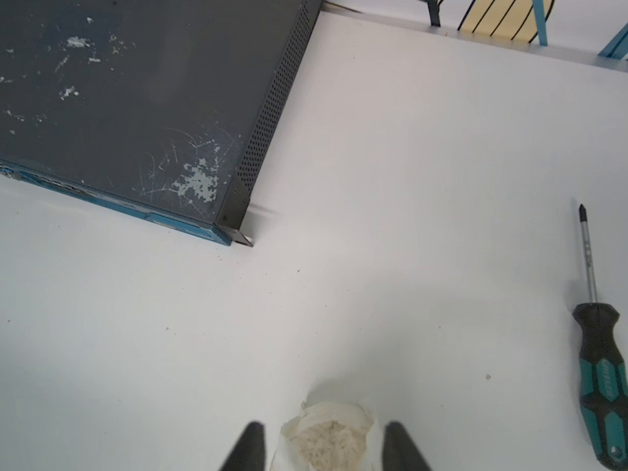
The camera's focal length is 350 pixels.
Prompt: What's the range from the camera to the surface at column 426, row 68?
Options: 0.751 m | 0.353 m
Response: 0.353 m

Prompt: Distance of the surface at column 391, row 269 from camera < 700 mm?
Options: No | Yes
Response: Yes

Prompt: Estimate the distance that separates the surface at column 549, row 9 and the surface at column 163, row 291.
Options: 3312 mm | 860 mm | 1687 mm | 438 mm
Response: 438 mm

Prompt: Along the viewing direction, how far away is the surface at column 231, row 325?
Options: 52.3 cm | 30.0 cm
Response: 30.0 cm

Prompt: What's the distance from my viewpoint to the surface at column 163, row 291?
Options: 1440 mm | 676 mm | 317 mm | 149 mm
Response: 317 mm

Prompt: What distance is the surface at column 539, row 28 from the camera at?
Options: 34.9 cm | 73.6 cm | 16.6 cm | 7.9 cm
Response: 34.9 cm

